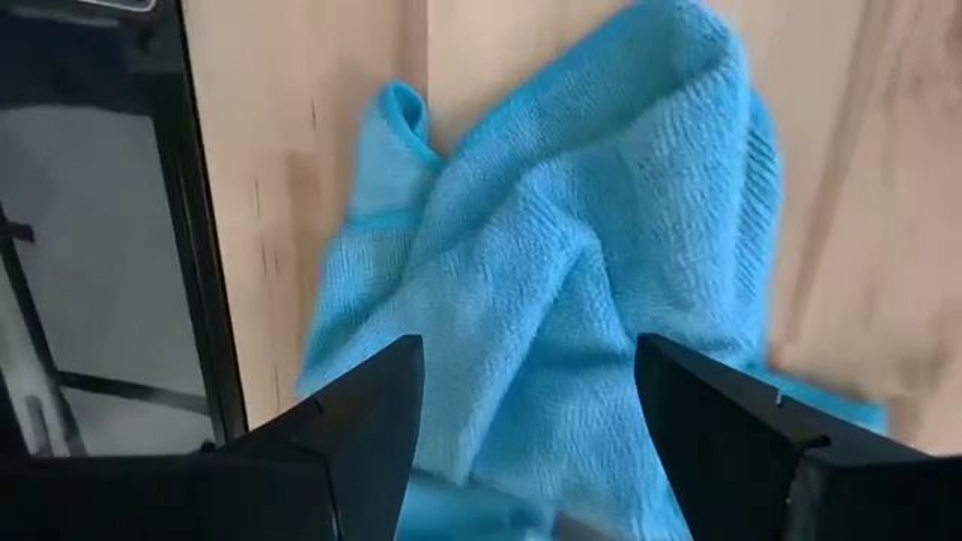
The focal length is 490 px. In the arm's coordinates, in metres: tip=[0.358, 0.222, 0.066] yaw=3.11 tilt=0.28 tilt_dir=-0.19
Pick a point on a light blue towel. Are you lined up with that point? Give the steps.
Light blue towel: at (543, 247)
Going straight down, the gripper lands at: (566, 289)
Offset right in the picture ≈ -0.007 m
Offset up in the picture ≈ 0.014 m
Picture right, in the arm's axes = (cos(yaw), sin(yaw)) = (cos(3.11), sin(3.11)) = (-1.000, 0.032)
Picture up, in the arm's axes = (-sin(yaw), cos(yaw)) = (-0.032, -1.000)
Move = offset right · picture right + offset up · picture up = -0.007 · (-1.000, 0.032) + 0.014 · (-0.032, -1.000) = (0.007, -0.014) m
Target = tip + move = (0.358, 0.222) + (0.007, -0.014) = (0.365, 0.208) m
Distance to move = √(0.007² + (-0.014)²) = 0.016 m
Lined up (within 0.02 m)? 0.016 < 0.02, so yes
